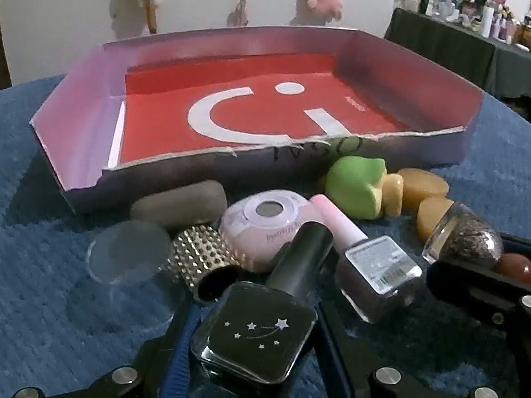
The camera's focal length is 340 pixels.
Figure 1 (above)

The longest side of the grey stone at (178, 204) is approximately 4.5 cm.
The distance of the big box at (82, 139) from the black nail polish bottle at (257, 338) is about 21.3 cm.
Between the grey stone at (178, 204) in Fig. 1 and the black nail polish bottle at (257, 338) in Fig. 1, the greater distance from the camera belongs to the grey stone.
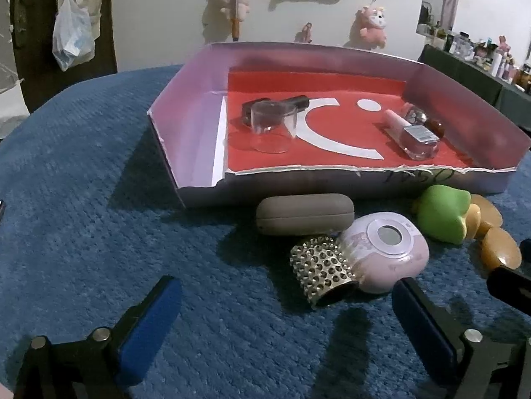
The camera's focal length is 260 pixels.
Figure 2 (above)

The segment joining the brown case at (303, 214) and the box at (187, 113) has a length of 12.9 cm.
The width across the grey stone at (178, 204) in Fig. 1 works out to 1.9 cm.
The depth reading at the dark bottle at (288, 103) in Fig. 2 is 25.3 cm.
